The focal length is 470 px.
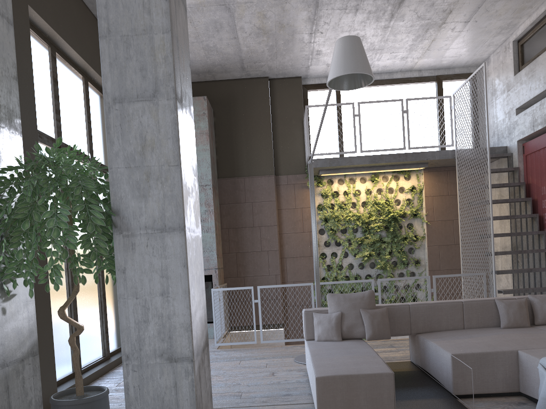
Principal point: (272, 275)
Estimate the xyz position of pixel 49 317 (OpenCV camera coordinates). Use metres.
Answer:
(-2.38, 0.45, 4.99)

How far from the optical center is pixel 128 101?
8.43 feet

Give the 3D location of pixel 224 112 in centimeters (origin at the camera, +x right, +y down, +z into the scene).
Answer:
(-98, -330, 947)

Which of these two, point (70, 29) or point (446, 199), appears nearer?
point (70, 29)

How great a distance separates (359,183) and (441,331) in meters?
4.95

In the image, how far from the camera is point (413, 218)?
9693mm

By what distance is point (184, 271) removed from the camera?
8.49 ft

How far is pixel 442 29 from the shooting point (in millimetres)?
7872

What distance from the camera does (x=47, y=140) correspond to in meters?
5.53

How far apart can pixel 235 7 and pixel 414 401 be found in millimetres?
5958

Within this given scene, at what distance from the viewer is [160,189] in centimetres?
258

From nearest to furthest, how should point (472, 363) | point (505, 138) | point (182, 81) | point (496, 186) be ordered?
point (182, 81), point (472, 363), point (496, 186), point (505, 138)

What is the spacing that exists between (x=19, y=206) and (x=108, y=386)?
12.2ft

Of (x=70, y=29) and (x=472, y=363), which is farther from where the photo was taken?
(x=70, y=29)

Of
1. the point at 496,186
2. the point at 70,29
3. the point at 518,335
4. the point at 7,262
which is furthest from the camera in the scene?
the point at 496,186

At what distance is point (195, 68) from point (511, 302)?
6907 mm

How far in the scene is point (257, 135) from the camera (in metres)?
9.47

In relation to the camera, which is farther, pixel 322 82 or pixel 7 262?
pixel 322 82

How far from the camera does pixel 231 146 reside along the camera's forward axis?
31.2 feet

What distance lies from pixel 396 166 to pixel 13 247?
7.75 meters

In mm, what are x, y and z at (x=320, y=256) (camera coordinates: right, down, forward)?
(996, -374, 9762)

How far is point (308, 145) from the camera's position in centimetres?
870

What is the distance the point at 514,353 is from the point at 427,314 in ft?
4.11
